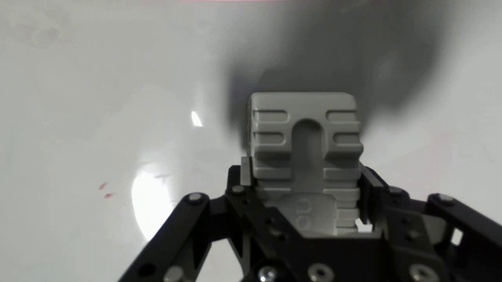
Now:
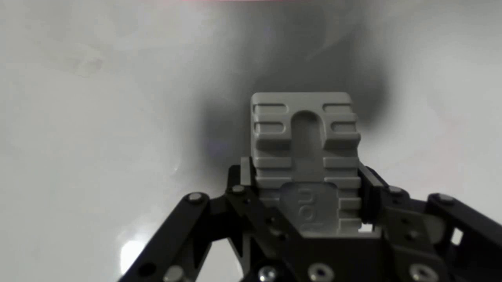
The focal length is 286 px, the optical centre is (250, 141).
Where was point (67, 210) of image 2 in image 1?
[17, 171]
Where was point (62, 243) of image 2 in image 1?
[14, 200]
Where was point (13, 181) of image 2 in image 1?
out of view
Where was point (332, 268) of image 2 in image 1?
on the gripper
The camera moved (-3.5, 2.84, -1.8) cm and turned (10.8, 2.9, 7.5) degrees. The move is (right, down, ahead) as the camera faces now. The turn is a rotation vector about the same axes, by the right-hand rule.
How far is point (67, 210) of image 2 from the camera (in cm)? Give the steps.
Same point in image 1: (17, 171)
Lens distortion: small
Corrected for the turn = (17, 171) rotated by (-10.8, -2.9, -7.5) degrees = (-11, 265)
Parallax in x = -11 - 67 = -78 px
Pixels from centre = -11 - 250 = -261 px
Depth = (focal length * move right - pixels from centre * move ahead) / parallax = (286 * (-3.5) - (-261) * (-1.8)) / (-78) = (-1001 - 469.8) / (-78) = -1470.8 / (-78) = 18.9 cm
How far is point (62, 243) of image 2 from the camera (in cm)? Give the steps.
Same point in image 1: (14, 200)
Lens distortion: small
Corrected for the turn = (14, 200) rotated by (-10.8, -2.9, -7.5) degrees = (-15, 299)
Parallax in x = -15 - 62 = -77 px
Pixels from centre = -15 - 250 = -265 px
Depth = (focal length * move right - pixels from centre * move ahead) / parallax = (286 * (-3.5) - (-265) * (-1.8)) / (-77) = (-1001 - 477) / (-77) = -1478 / (-77) = 19.2 cm
